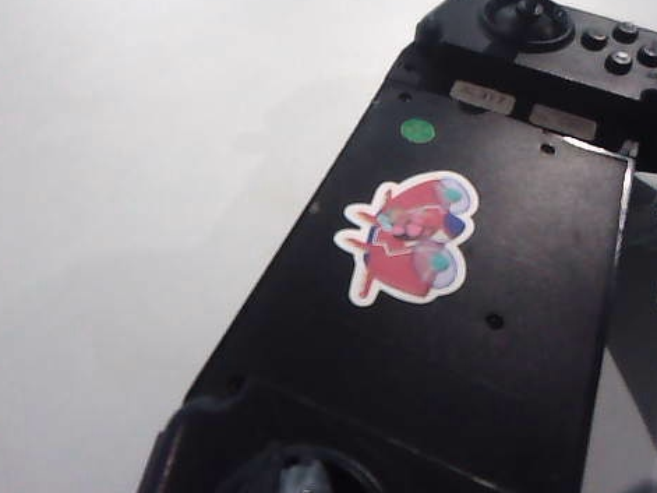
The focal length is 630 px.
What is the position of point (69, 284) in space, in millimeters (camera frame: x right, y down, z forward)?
(-67, 10, 169)

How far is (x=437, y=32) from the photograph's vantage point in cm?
20.3

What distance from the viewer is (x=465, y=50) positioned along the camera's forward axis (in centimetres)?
19.8

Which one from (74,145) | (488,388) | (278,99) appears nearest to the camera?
(488,388)

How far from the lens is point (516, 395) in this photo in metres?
0.140

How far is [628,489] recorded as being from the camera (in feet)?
0.546

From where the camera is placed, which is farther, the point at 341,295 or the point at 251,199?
the point at 251,199

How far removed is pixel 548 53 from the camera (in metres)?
0.197

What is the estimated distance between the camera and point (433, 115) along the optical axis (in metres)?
0.191

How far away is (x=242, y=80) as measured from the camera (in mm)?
223

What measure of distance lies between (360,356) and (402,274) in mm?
25

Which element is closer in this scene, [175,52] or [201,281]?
[201,281]

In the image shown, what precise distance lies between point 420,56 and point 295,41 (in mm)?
58

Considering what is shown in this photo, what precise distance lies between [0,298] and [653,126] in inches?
7.51

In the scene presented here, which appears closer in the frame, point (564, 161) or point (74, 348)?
point (74, 348)

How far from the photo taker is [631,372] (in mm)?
187

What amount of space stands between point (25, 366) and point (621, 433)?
15.5 cm

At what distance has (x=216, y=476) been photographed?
0.123 m

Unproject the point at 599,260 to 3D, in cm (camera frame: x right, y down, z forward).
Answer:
(7.1, 0.4, 16.6)

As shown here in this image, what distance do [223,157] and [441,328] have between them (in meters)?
0.094

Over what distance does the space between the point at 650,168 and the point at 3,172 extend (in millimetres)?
196

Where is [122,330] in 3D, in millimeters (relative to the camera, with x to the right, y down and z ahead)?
(-52, 21, 164)

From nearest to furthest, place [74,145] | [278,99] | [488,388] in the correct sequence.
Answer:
[488,388], [74,145], [278,99]
